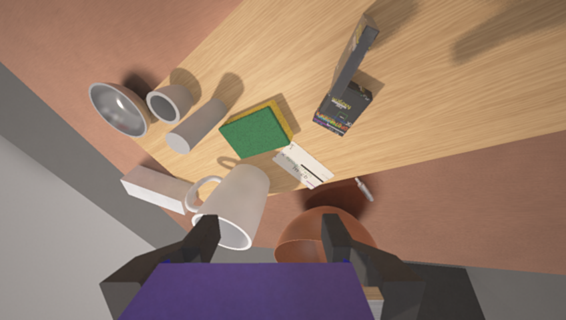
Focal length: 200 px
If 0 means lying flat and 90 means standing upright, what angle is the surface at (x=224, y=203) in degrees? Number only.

88

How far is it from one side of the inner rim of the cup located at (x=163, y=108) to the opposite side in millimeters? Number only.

36

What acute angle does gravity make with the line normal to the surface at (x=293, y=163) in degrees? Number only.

0

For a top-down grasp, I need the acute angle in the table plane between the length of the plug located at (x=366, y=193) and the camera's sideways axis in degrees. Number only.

50

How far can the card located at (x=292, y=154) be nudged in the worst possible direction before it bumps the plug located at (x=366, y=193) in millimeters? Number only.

30

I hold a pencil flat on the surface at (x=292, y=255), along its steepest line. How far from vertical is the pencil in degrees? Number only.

14

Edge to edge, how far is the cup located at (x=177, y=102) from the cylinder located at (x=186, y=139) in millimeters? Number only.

17

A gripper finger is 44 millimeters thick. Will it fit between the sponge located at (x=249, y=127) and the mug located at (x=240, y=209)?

no

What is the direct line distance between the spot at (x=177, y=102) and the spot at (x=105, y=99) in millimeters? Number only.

156

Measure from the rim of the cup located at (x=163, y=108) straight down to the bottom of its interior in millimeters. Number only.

38

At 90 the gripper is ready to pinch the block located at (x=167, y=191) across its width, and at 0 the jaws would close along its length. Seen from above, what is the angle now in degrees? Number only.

13

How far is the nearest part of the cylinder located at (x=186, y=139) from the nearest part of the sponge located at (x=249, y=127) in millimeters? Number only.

6

